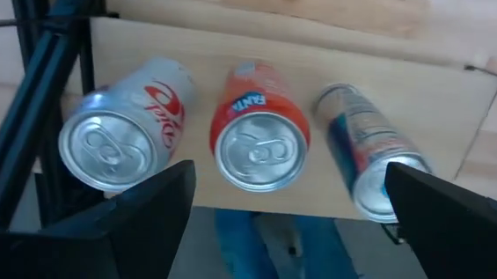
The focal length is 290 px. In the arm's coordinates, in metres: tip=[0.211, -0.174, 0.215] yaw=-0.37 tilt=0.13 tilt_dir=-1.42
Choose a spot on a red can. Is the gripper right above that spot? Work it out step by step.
Red can: at (259, 128)
Where the gripper would land: (276, 110)
Offset right in the picture ≈ -0.010 m
Offset up in the picture ≈ -0.008 m
Picture right, in the arm's axes = (cos(yaw), sin(yaw)) = (cos(-0.37), sin(-0.37)) = (0.932, -0.362)
Picture up, in the arm's axes = (-sin(yaw), cos(yaw)) = (0.362, 0.932)
Move = offset right · picture right + offset up · picture up = -0.010 · (0.932, -0.362) + (-0.008) · (0.362, 0.932) = (-0.012, -0.004) m
New position = tip + move = (0.211, -0.174) + (-0.012, -0.004) = (0.199, -0.178) m
Length of the move = √((-0.012)² + (-0.004)²) = 0.013 m
Lined up (within 0.02 m)? 0.013 < 0.02, so yes
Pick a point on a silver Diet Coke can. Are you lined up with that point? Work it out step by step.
Silver Diet Coke can: at (120, 133)
Where the gripper would land: (276, 110)
Offset right in the picture ≈ -0.088 m
Offset up in the picture ≈ -0.010 m
Picture right, in the arm's axes = (cos(yaw), sin(yaw)) = (cos(-0.37), sin(-0.37)) = (0.932, -0.362)
Picture up, in the arm's axes = (-sin(yaw), cos(yaw)) = (0.362, 0.932)
Move = offset right · picture right + offset up · picture up = -0.088 · (0.932, -0.362) + (-0.010) · (0.362, 0.932) = (-0.086, 0.023) m
New position = tip + move = (0.211, -0.174) + (-0.086, 0.023) = (0.125, -0.151) m
Length of the move = √((-0.086)² + 0.023²) = 0.089 m
Lined up (within 0.02 m)? 0.089 ≥ 0.02, so no
